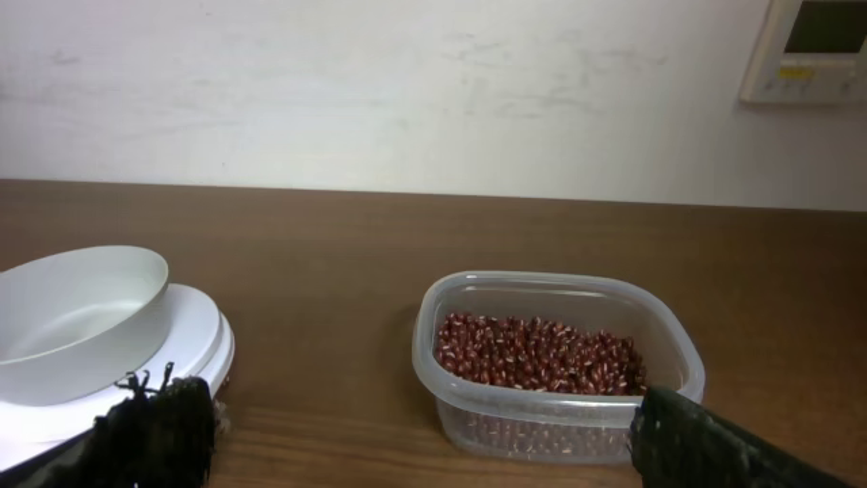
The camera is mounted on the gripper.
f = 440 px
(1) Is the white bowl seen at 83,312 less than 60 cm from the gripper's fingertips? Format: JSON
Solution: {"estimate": true}
